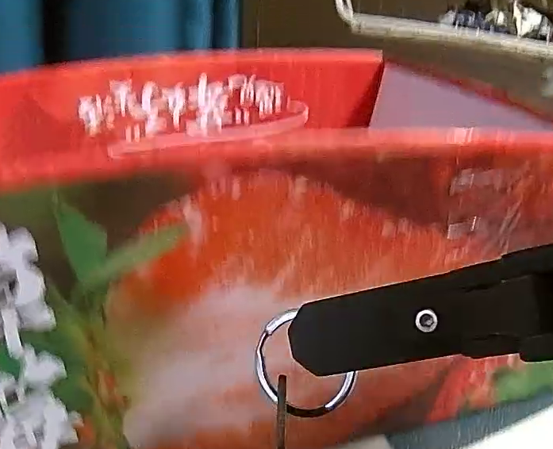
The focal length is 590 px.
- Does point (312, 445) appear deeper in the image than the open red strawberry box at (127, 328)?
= yep
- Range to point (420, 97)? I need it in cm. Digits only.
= 36.7
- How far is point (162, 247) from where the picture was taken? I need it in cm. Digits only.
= 17.0
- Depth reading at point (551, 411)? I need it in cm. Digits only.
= 25.2
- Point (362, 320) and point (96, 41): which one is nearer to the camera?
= point (362, 320)
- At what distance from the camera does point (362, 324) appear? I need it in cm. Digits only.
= 12.8
